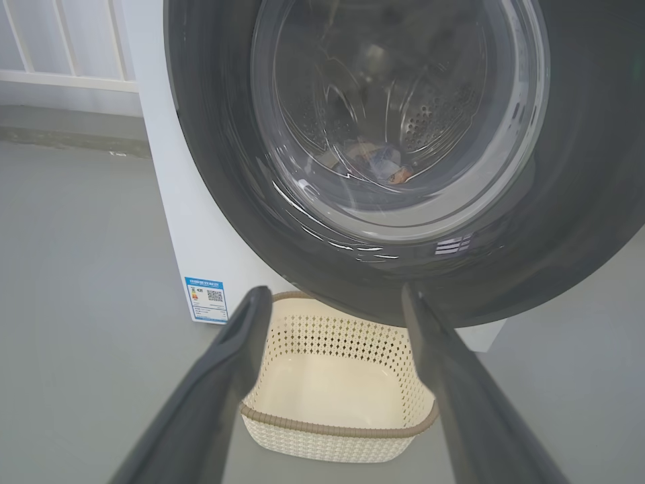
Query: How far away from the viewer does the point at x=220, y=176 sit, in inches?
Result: Approximately 16.3 in.
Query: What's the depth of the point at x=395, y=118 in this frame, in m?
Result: Looks like 0.420 m.
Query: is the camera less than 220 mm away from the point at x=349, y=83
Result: No.
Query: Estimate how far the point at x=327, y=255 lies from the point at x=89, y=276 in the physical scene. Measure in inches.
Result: They're about 22.1 in apart.
